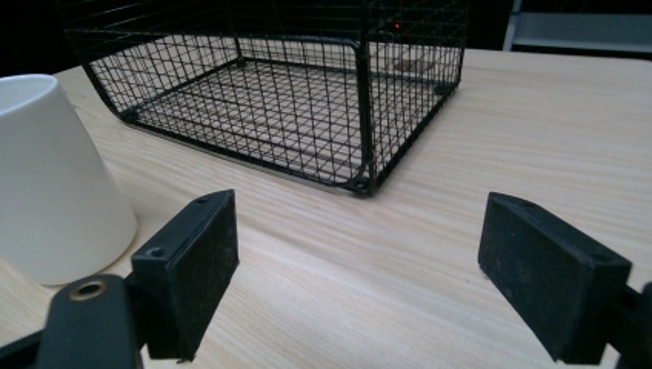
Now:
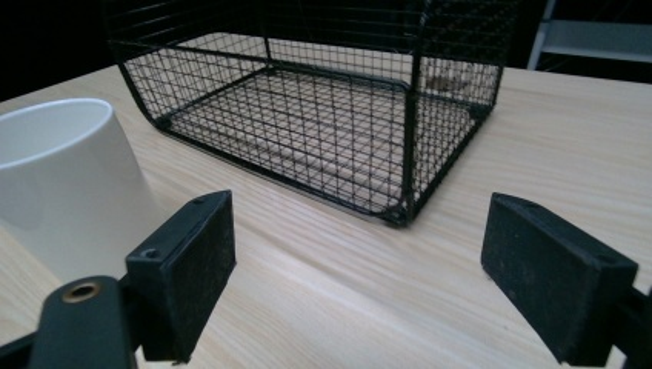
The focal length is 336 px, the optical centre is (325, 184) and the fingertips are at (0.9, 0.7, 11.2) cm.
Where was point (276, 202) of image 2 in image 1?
[242, 182]
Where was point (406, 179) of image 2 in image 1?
[365, 146]
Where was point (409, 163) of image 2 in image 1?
[367, 129]
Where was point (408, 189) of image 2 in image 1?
[368, 156]
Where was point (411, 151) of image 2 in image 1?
[367, 117]
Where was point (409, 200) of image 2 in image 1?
[372, 170]
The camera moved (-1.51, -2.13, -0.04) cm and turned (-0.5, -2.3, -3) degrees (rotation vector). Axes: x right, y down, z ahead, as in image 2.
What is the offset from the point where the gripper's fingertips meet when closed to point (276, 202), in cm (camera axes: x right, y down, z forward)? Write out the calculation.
Same point in image 1: (242, 182)
Lens distortion: small
With the camera's turn undone = (242, 182) rotated by (0.5, 2.3, 3) degrees = (256, 175)
Parallax in y = 175 − 202 = -27 px
Pixels from centre = 175 − 184 = -9 px
Depth = (focal length × move down − pixels from centre × move ahead) / parallax = (336 × (-2.13) − (-9) × (-0.04)) / (-27) = (-715.68 − 0.36) / (-27) = -716.04 / (-27) = 26.5 cm
Right of the camera = (x − centre x) × depth / focal length = (276 − 325) × 26.5 / 336 = -3.9 cm
Down from the camera = (y − centre y) × depth / focal length = (202 − 184) × 26.5 / 336 = 1.4 cm
From the fingertips = (right, down, depth) − fingertips = (-3.9, 1.4, 26.5) − (0.9, 0.7, 11.2) = (-4.8, 0.7, 15.3) cm
Between the fingers? no
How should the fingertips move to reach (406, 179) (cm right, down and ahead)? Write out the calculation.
Same point in image 1: (365, 146)
Lens distortion: small
With the camera's turn undone = (365, 146) rotated by (0.5, 2.3, 3) degrees = (381, 145)
Parallax in y = 145 − 179 = -34 px
Pixels from centre = 145 − 184 = -39 px
Depth = (focal length × move down − pixels from centre × move ahead) / parallax = (336 × (-2.13) − (-39) × (-0.04)) / (-34) = (-715.68 − 1.56) / (-34) = -717.24 / (-34) = 21.1 cm
Right of the camera = (x − centre x) × depth / focal length = (406 − 325) × 21.1 / 336 = 5.1 cm
Down from the camera = (y − centre y) × depth / focal length = (179 − 184) × 21.1 / 336 = -0.3 cm
From the fingertips = (right, down, depth) − fingertips = (5.1, -0.3, 21.1) − (0.9, 0.7, 11.2) = (4.2, -1.0, 9.9) cm
Between the fingers? no
